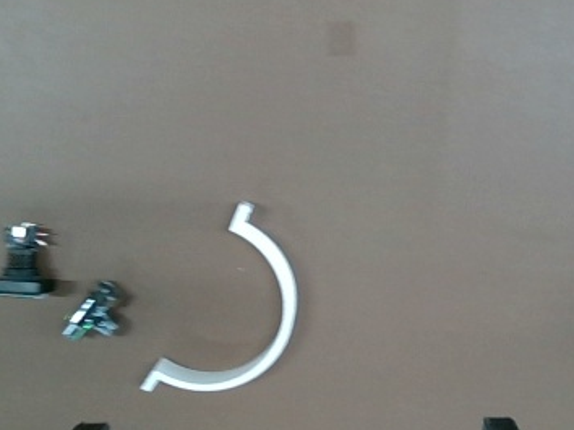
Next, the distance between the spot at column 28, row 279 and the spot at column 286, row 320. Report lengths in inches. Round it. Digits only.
9

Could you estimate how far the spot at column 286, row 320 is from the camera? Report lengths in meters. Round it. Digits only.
0.57

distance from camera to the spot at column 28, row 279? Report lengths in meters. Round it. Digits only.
0.57

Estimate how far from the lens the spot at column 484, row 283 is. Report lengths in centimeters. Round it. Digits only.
56

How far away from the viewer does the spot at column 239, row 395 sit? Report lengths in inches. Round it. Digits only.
23

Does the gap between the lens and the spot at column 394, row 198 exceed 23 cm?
Yes

